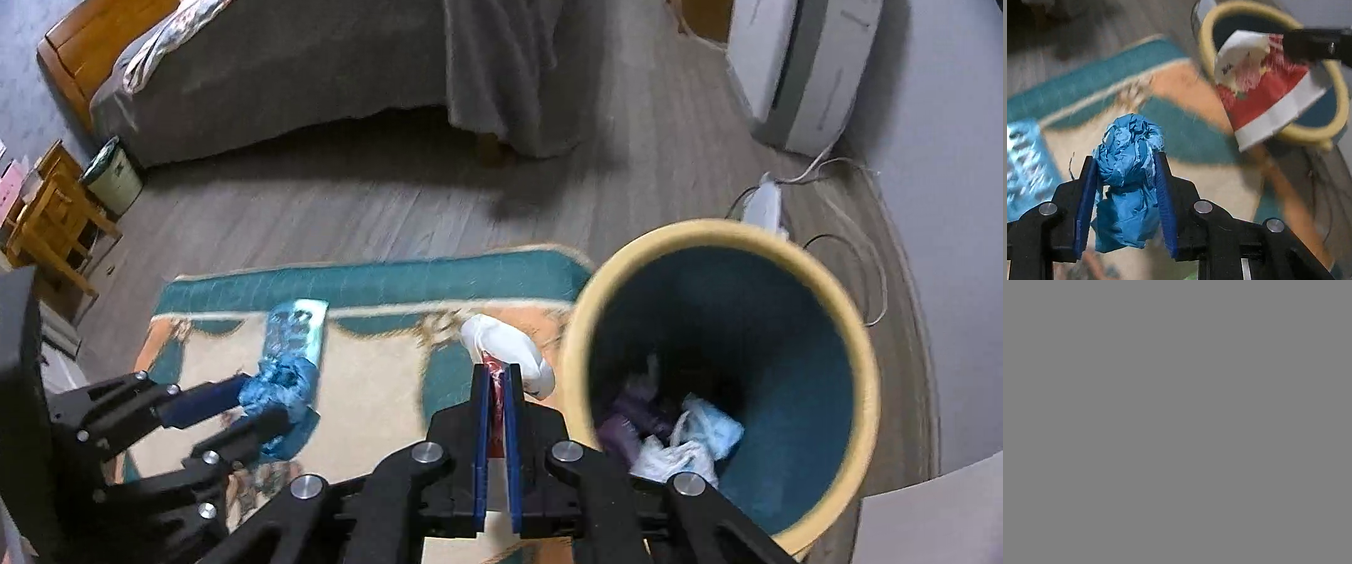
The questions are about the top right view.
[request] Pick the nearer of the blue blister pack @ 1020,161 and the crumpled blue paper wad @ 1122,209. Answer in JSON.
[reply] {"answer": "crumpled blue paper wad"}
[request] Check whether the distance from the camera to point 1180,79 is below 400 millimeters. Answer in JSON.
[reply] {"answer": true}
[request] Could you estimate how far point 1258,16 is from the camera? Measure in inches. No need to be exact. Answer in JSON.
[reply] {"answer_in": 15}
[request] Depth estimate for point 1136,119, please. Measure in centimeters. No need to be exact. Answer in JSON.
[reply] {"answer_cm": 13}
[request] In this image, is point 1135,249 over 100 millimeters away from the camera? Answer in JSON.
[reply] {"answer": true}
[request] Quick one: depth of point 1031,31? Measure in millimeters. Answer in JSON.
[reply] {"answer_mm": 557}
